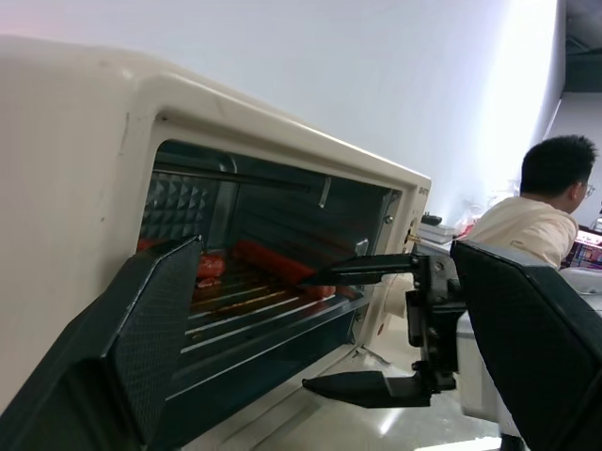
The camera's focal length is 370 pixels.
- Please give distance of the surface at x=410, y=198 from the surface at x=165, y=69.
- approximately 278 mm
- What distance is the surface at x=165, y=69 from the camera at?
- approximately 105 mm
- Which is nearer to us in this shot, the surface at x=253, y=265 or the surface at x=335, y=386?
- the surface at x=335, y=386
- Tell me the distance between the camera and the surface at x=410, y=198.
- approximately 344 mm
